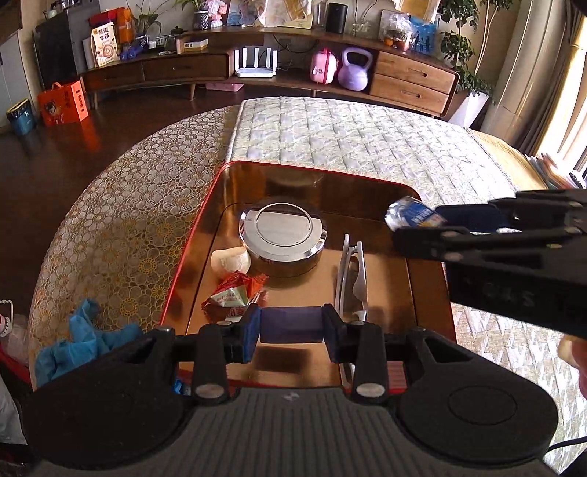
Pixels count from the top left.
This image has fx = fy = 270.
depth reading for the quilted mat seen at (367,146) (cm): 39.4
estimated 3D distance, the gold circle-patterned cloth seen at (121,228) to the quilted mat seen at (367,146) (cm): 35.7
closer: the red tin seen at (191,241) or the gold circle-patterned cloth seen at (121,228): red tin
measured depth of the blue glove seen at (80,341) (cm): 14.4
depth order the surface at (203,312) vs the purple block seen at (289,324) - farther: surface at (203,312)
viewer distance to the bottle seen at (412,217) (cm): 16.3
